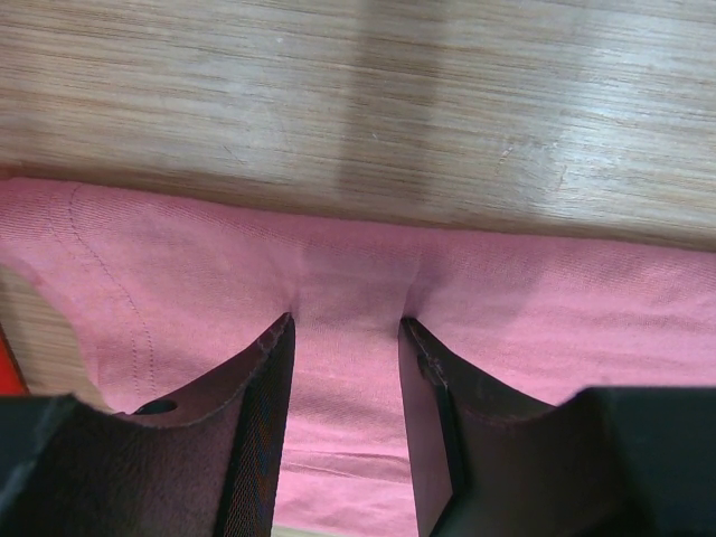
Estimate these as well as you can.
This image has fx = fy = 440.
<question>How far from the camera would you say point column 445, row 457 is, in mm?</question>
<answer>It's about 73 millimeters away.</answer>
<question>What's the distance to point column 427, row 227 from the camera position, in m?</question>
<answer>Maybe 0.125 meters.</answer>
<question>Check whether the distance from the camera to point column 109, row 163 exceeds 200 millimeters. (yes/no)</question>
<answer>No</answer>
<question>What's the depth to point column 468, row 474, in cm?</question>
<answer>Depth: 6.1 centimeters.</answer>
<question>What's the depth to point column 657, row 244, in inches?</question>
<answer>It's 4.7 inches away.</answer>
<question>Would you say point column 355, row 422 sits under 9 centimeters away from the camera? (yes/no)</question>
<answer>No</answer>
